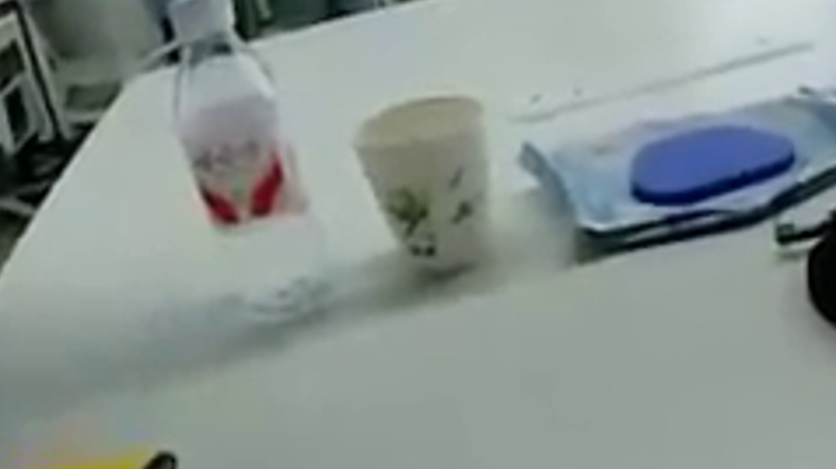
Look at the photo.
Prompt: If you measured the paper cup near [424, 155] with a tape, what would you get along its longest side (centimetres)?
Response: I'd guess 9.5 centimetres.

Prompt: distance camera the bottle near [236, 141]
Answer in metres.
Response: Depth: 0.336 metres.

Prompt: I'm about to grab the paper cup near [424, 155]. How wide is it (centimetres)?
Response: Around 5.8 centimetres, I'd say.

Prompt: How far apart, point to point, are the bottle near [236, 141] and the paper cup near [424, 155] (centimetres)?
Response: Around 9.4 centimetres.

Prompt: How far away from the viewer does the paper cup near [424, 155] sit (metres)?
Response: The camera is 0.366 metres from the paper cup near [424, 155].

